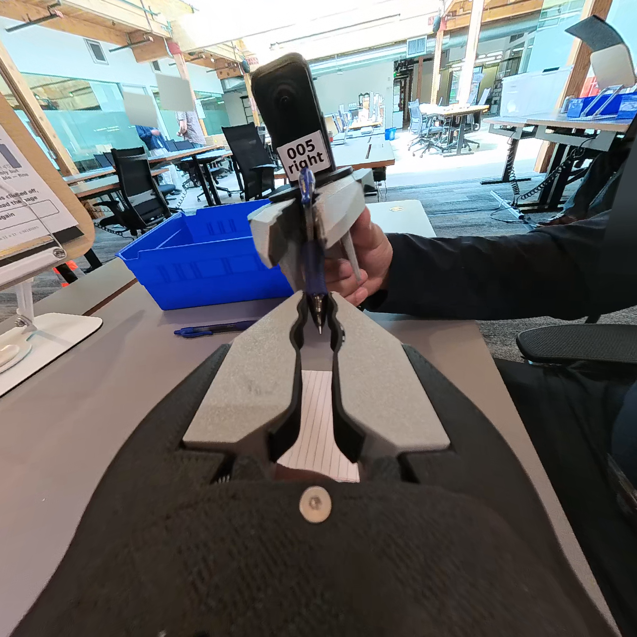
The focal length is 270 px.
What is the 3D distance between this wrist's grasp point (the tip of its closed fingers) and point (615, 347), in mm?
552

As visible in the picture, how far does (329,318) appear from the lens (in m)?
0.123

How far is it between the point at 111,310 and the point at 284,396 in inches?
19.82

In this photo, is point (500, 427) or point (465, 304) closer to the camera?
point (500, 427)

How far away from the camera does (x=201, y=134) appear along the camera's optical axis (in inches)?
179.26

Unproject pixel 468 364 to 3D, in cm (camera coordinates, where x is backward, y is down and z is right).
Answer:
(-26.1, 4.5, 14.7)

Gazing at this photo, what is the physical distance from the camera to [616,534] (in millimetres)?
261

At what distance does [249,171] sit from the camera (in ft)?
7.399

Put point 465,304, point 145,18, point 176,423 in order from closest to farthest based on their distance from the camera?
point 176,423 < point 465,304 < point 145,18

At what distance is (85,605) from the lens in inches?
1.53

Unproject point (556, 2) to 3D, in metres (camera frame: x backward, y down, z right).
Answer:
(-3.977, -4.698, 3.548)

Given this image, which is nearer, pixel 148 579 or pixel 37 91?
pixel 148 579

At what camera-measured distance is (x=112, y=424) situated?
0.261 meters

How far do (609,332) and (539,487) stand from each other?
0.452 metres

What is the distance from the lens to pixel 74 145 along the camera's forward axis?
189.58 inches

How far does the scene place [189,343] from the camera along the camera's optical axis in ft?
1.137

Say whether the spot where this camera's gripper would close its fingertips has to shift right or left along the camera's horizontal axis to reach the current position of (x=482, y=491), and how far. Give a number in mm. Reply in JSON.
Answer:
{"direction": "right", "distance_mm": 34}

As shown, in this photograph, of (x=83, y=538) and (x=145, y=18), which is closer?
(x=83, y=538)

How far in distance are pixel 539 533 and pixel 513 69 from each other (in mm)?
7544

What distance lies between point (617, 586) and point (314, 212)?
0.410m

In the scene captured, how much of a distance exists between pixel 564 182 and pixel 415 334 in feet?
10.188

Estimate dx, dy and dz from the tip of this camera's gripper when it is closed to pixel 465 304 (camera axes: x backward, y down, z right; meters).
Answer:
(-0.149, -0.002, 0.166)

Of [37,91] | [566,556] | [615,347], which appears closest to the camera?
[566,556]

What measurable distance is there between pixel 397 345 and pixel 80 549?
9.1 cm

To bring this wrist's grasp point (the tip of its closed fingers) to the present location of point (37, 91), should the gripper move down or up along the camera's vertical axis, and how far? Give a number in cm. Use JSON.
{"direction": "up", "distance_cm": 372.6}

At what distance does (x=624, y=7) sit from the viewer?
10.698 feet

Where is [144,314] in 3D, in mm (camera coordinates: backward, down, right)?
(-424, -6, -276)
